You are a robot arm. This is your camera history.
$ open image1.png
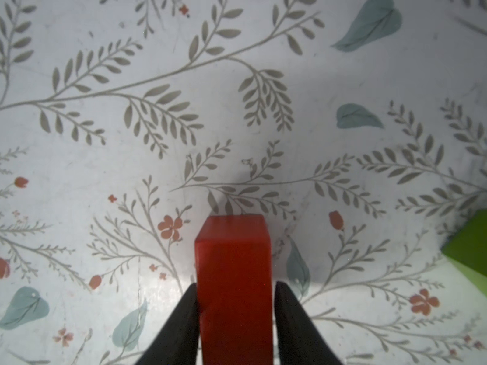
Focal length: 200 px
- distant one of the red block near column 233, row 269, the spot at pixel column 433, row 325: the spot at pixel column 433, row 325
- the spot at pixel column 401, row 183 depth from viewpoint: 10.4 cm
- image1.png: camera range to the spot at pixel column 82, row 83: 9.9 cm
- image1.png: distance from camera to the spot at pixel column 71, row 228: 10.8 cm
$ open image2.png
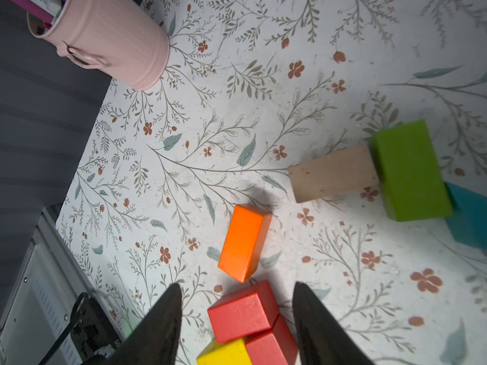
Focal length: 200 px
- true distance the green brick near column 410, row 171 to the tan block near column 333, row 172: 4.6 cm
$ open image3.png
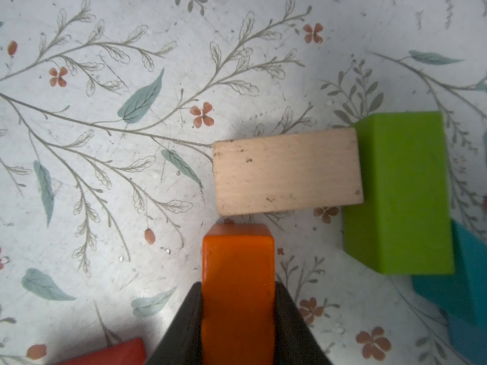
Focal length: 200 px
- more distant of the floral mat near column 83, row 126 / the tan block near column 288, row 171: the floral mat
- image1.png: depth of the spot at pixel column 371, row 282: 11.1 cm
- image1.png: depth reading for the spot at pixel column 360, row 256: 10.9 cm
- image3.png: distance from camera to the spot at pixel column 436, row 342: 10.9 cm
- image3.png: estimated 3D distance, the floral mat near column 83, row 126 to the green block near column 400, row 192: 16.0 cm
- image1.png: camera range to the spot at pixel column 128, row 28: 9.6 cm
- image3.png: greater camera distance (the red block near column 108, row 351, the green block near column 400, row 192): the red block
